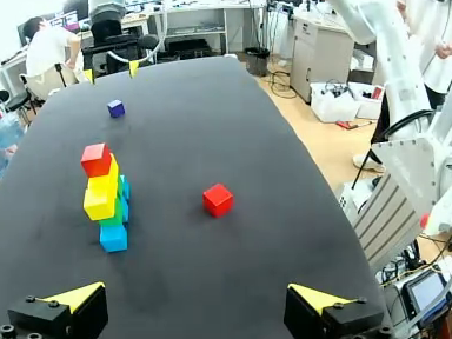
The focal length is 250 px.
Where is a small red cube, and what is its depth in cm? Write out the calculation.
Position in the image: (219, 198)
Opposite edges: (207, 209), (227, 189)
Span in the image = sqrt((227 - 207)^2 + (209 - 189)^2) = 28 px
Real span: about 4.0 cm
Distance = focal length * real span / span in the image = 250 * 4.0 / 28 = 35.7 cm
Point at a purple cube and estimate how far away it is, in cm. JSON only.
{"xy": [117, 110], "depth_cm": 55.7}
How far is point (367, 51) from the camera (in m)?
1.593
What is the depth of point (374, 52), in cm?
151.7
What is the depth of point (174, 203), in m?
0.384
